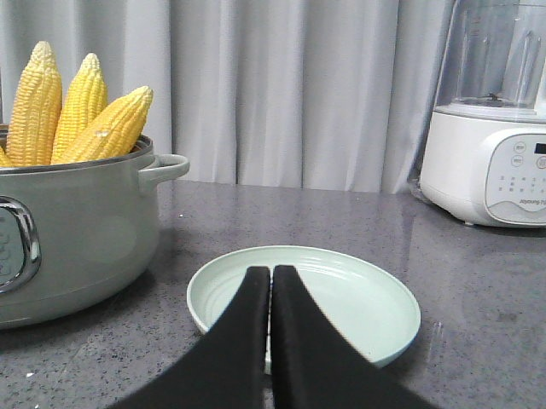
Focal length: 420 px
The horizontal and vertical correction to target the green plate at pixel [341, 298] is 67 mm to the right and 170 mm down.
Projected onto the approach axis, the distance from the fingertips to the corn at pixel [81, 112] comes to 349 mm.
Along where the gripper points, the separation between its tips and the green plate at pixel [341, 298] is 237 mm.
